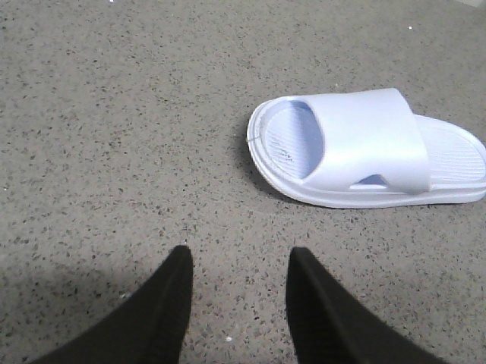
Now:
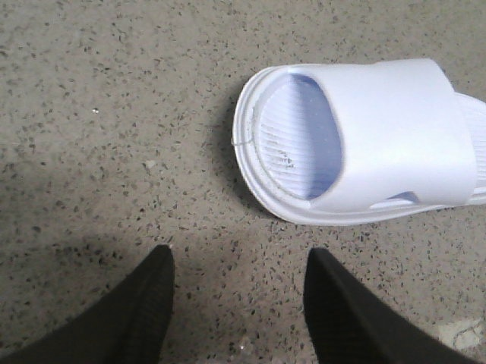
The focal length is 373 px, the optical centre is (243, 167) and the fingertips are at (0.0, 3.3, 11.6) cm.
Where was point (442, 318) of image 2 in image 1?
[426, 288]
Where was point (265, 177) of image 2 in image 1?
[268, 160]
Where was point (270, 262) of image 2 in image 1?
[277, 227]
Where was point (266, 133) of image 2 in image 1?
[271, 137]
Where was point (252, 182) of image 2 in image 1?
[260, 164]
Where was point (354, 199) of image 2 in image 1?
[333, 178]
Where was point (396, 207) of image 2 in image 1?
[372, 191]
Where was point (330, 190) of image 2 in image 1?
[315, 170]
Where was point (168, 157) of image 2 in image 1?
[204, 154]
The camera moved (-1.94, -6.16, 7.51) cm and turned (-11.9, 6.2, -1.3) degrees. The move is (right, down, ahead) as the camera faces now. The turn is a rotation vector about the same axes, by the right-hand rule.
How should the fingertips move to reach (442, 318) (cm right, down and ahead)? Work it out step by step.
Same point in image 1: (426, 288)
Lens distortion: small
With the camera's turn undone = (426, 288) rotated by (11.9, -6.2, 1.3) degrees = (370, 207)
Parallax in y = 207 - 318 = -111 px
Pixels from centre = 207 - 167 = 40 px
Depth = (focal length * move down - pixels from centre * move ahead) / parallax = (373 * (-6.16) - 40 * 7.51) / (-111) = (-2297.68 - 300.4) / (-111) = -2598.08 / (-111) = 23.4 cm
Right of the camera ~ 12.3 cm
Down from the camera ~ 9.4 cm
From the fingertips = (right, down, depth) - fingertips = (12.3, 9.4, 23.4) - (0.0, 3.3, 11.6) = (12.3, 6.1, 11.8) cm
Between the fingers? no
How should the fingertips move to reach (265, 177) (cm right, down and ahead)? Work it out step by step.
Same point in image 1: (268, 160)
Lens distortion: small
With the camera's turn undone = (268, 160) rotated by (11.9, -6.2, 1.3) degrees = (229, 81)
Parallax in y = 81 - 177 = -96 px
Pixels from centre = 81 - 167 = -86 px
Depth = (focal length * move down - pixels from centre * move ahead) / parallax = (373 * (-6.16) - (-86) * 7.51) / (-96) = (-2297.68 - (-645.86)) / (-96) = -1651.82 / (-96) = 17.2 cm
Right of the camera = (x - centre x) * depth / focal length = (265 - 243) * 17.2 / 373 = 1.0 cm
Down from the camera = (y - centre y) * depth / focal length = (177 - 167) * 17.2 / 373 = 0.5 cm
From the fingertips = (right, down, depth) - fingertips = (1.0, 0.5, 17.2) - (0.0, 3.3, 11.6) = (1.0, -2.8, 5.6) cm
Between the fingers? no
